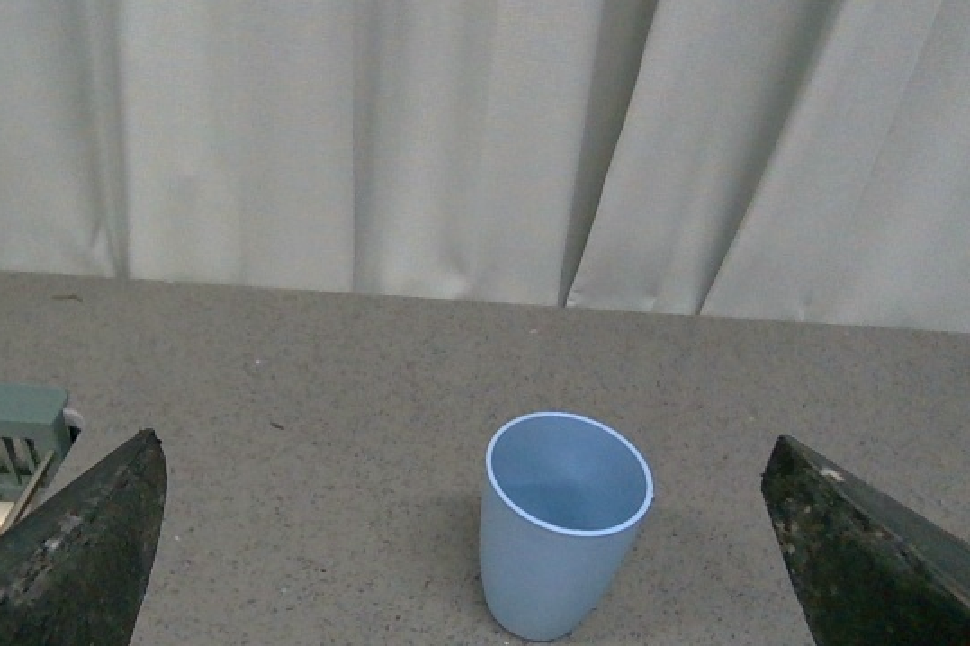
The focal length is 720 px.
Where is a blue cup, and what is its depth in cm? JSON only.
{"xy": [567, 493], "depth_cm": 39.0}
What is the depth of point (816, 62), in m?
0.523
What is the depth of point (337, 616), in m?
0.383
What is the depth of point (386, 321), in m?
0.624
